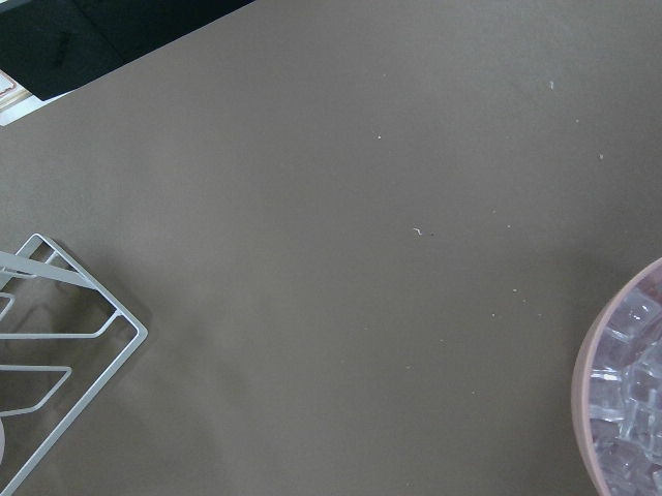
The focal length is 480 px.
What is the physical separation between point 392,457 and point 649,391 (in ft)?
0.564

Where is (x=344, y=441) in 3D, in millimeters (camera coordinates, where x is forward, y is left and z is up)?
(354, -10, -141)

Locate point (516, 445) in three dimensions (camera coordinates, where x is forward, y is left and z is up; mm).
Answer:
(341, -131, -139)

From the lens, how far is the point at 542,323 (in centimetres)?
35.7

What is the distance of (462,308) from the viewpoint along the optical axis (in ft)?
1.200

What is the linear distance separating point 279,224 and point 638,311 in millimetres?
258

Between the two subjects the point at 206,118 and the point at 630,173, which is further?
the point at 206,118

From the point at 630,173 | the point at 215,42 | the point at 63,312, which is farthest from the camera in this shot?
the point at 215,42

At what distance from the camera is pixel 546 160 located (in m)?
0.384

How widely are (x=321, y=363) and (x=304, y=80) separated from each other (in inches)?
9.58

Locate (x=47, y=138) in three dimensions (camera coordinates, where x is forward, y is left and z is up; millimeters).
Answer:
(439, 260, 103)

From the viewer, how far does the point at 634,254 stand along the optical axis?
0.360 metres

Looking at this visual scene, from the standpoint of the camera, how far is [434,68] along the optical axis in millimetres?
411

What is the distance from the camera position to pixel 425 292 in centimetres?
37.1

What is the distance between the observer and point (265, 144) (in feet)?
1.358

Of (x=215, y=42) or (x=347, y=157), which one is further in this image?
(x=215, y=42)

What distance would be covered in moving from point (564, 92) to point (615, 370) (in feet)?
0.760

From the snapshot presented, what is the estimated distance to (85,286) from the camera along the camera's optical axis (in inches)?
14.87

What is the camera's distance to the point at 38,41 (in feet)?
1.488

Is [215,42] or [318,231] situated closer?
[318,231]

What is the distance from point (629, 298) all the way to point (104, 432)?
38.2 cm

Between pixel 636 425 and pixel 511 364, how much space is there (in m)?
0.089

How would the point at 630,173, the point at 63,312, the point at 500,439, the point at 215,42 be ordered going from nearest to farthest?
the point at 500,439, the point at 630,173, the point at 63,312, the point at 215,42
